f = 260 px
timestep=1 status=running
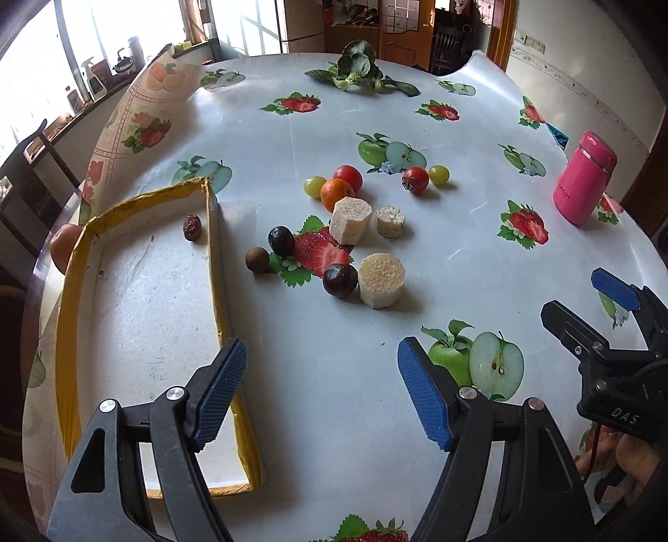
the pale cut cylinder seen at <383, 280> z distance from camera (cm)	19
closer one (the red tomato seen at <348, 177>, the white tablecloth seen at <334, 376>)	white tablecloth
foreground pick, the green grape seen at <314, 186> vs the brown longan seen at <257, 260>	brown longan
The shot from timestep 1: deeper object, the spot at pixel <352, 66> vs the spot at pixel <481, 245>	spot at pixel <352, 66>
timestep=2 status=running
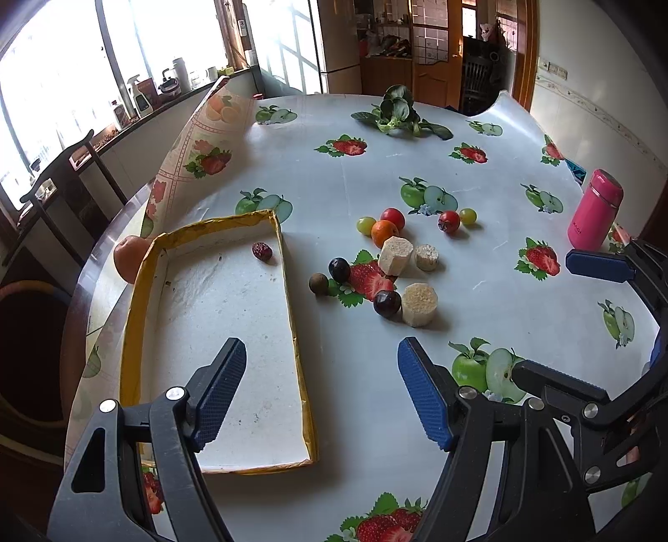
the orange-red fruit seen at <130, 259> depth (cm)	30
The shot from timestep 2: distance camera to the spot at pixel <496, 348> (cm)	21
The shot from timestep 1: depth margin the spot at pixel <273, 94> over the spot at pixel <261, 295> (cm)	13
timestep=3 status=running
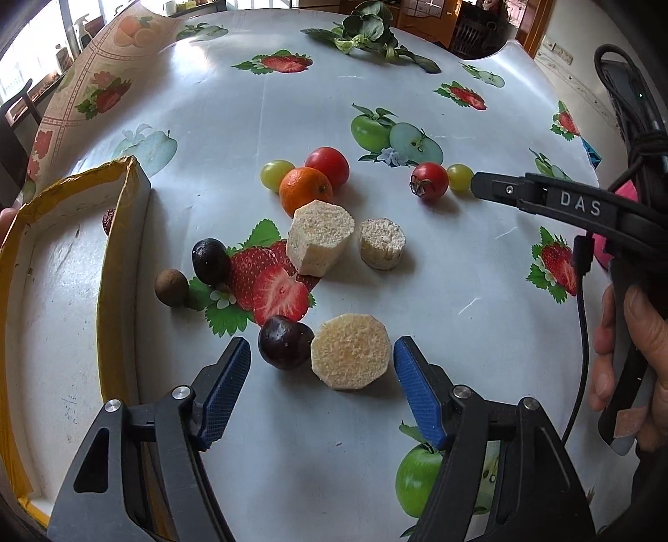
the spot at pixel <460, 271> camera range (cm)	16
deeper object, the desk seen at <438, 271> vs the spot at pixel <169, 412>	desk seen at <438, 271>
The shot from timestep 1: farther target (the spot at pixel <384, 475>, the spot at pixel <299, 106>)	spot at pixel <299, 106>
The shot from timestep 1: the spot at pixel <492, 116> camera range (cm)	36
